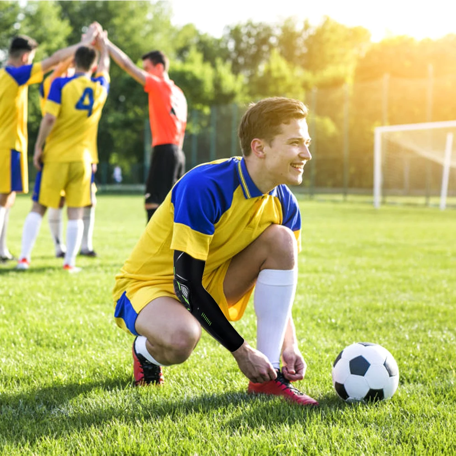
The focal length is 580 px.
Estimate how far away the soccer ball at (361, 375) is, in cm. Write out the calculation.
Edge pixels: (331, 372), (399, 372)
Actual size ≈ 30.2 cm
Apparent size = 399 - 331 = 68 px
Distance from the camera = focal length · actual size / apparent size = 580 · 30.2 / 68 = 257.6 cm
